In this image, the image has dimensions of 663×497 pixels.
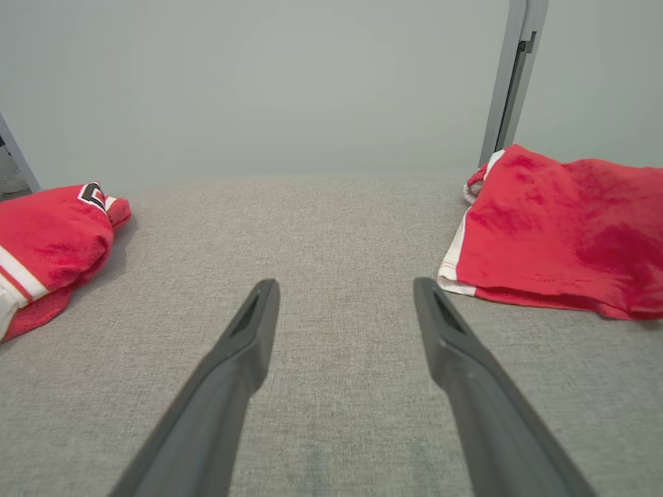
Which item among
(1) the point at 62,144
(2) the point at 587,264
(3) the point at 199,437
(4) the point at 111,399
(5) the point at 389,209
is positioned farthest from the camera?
(1) the point at 62,144

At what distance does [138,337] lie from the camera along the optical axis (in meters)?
0.217

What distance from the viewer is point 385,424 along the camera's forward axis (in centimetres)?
15.9

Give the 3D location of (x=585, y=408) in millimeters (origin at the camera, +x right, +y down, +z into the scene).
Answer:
(128, 81, 154)

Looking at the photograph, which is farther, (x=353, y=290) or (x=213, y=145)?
(x=213, y=145)

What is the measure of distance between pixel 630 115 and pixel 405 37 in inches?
19.55

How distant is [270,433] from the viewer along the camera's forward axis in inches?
6.35

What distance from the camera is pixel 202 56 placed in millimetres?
624

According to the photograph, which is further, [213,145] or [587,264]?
[213,145]

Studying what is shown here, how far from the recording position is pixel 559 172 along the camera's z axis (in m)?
0.257

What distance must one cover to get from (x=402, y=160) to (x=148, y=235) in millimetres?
534

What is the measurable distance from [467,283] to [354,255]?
0.087 metres

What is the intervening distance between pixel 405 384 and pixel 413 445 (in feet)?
0.101

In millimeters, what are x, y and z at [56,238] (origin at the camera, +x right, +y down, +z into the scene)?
(-194, -7, 246)

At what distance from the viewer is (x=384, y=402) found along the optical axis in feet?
0.549

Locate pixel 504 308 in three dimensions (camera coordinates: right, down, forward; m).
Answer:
(0.111, 0.038, 0.208)

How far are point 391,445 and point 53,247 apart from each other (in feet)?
0.846

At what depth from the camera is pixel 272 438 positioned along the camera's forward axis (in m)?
0.159

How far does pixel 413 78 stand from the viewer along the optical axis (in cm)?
62.8

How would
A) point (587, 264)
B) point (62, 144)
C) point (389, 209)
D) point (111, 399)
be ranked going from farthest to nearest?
point (62, 144) > point (389, 209) > point (587, 264) > point (111, 399)

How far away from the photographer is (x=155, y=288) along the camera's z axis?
25.4cm

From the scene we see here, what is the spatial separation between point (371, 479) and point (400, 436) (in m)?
0.023

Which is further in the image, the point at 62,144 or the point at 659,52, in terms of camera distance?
the point at 62,144
